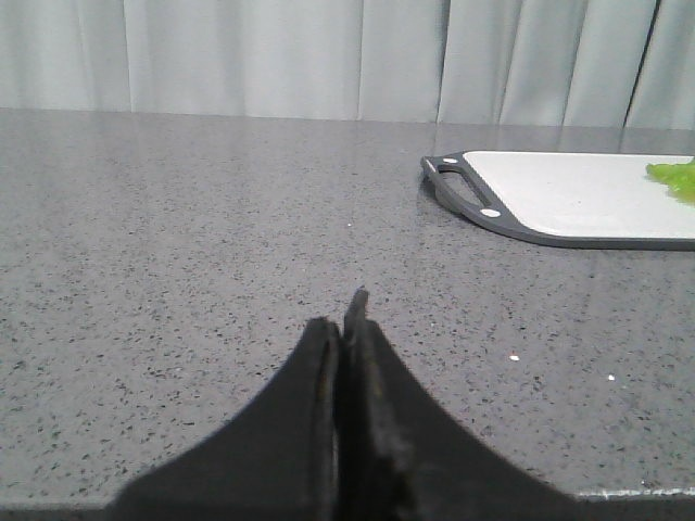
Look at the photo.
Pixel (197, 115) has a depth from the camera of seventy-five centimetres.
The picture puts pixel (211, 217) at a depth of forty-one centimetres.
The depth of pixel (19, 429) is twenty-one centimetres.
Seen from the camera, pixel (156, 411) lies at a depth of twenty-two centimetres.
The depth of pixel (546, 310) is thirty centimetres.
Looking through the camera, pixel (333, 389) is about eleven centimetres away.
